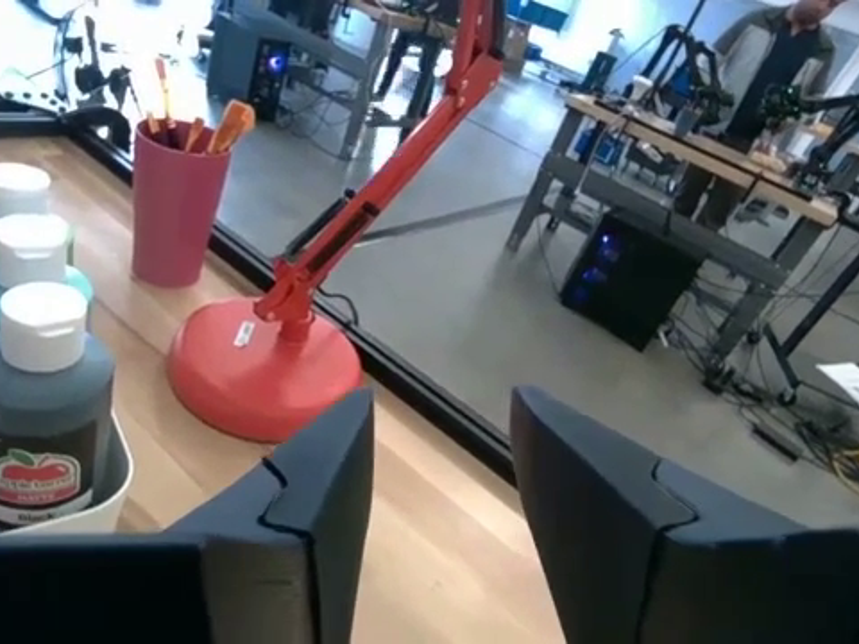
Operator: Do you know how far the fingertips are from the red cup at [178, 177], in cm? A rough figure will do. Number only.
Robot: 42
Operator: Which way should I jog the tool to line it up with the white cap at [42, 305], left or right?
Robot: left
